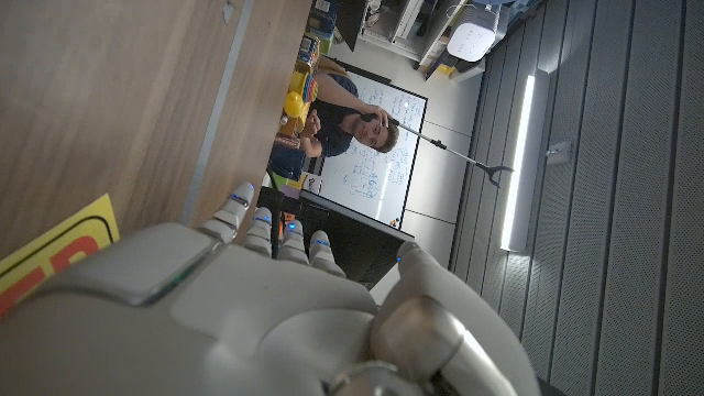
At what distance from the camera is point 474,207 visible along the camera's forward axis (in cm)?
217.0

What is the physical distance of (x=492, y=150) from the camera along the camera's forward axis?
7.030 feet

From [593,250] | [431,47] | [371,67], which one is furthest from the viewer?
[371,67]

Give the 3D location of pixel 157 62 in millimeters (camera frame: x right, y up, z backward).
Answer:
(-114, 79, -147)

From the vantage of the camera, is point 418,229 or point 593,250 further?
point 418,229

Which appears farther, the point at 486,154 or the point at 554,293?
the point at 486,154

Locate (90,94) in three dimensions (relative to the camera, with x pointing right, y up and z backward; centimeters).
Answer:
(-11.9, 4.7, -11.3)

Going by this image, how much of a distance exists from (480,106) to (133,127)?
9.413 feet

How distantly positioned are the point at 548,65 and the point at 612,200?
1.09 metres

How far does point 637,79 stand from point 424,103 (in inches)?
50.47

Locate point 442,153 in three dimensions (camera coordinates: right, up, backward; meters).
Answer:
(0.938, 0.458, -2.391)

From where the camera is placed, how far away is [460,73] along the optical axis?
2401 mm

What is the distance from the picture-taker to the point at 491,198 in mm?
2004

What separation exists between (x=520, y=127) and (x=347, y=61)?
5.220 ft

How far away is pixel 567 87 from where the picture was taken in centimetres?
158.8

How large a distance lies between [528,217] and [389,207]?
94.4cm

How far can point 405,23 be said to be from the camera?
6.936 feet

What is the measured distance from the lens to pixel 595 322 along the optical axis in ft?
3.80

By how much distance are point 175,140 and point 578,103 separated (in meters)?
2.09

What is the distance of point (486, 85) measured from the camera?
95.65 inches

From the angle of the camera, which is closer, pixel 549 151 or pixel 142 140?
pixel 142 140

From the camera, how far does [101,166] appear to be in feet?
0.42

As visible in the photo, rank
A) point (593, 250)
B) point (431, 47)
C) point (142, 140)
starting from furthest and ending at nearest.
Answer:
point (431, 47), point (593, 250), point (142, 140)
